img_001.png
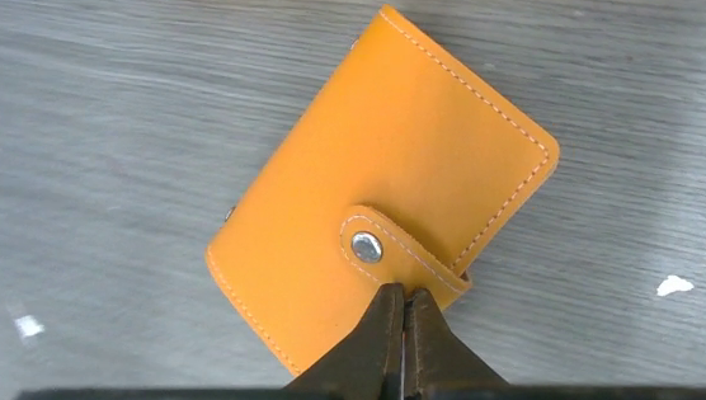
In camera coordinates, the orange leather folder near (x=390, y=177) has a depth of 15 centimeters.
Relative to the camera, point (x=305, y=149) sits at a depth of 17 centimeters.
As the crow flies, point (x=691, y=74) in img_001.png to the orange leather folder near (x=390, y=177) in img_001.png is 10 centimeters.
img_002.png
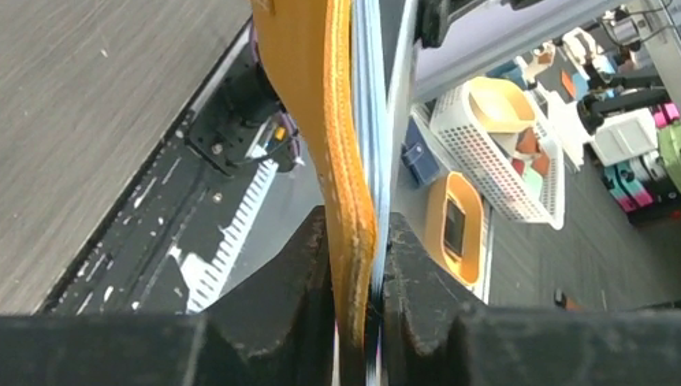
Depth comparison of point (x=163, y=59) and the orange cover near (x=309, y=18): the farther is point (x=163, y=59).
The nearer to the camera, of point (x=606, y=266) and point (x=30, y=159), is point (x=30, y=159).
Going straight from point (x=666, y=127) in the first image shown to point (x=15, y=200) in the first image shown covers 27 centimeters.
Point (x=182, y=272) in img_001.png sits 24 centimeters from the camera.
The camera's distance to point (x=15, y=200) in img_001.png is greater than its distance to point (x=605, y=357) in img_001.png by 8 centimeters.
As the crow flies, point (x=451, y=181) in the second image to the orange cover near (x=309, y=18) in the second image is 86 centimeters.
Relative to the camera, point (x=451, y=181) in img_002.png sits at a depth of 96 centimeters.
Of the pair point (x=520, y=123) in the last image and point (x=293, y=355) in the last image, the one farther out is point (x=520, y=123) in the last image.
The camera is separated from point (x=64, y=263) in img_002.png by 50 centimeters.
